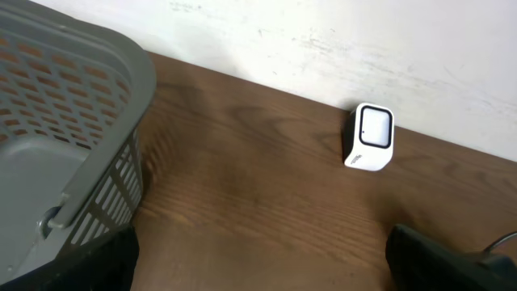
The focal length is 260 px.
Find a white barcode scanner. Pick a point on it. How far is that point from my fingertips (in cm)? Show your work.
Where the fingertips would meet: pixel (257, 238), depth ~ 9.5 cm
White barcode scanner: pixel (368, 129), depth ~ 53.4 cm
Forward = object depth - fingertip depth = 53.4 - 9.5 = 43.9 cm
Right of the fingertips ~ 22.2 cm
Down from the fingertips ~ -6.7 cm
Distance = sqrt(forward**2 + right**2 + down**2) = sqrt(43.9**2 + 22.2**2 + (-6.7)**2) = 49.6 cm
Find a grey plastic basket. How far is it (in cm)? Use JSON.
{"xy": [77, 78], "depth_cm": 33.6}
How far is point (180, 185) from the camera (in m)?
0.475
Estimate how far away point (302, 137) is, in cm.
58.1
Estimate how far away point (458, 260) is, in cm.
6.8
